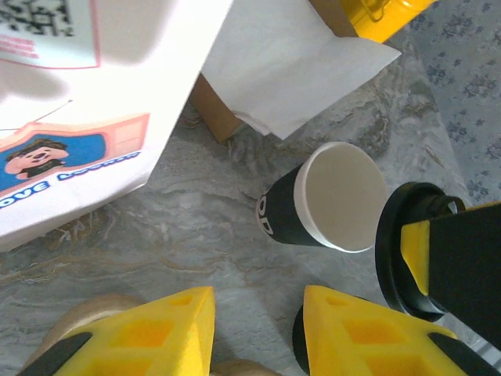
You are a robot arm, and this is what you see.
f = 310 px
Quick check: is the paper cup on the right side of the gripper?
Yes
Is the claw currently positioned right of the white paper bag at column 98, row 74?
Yes
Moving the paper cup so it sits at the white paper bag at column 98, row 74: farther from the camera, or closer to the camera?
closer
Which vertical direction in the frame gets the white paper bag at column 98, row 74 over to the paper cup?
down
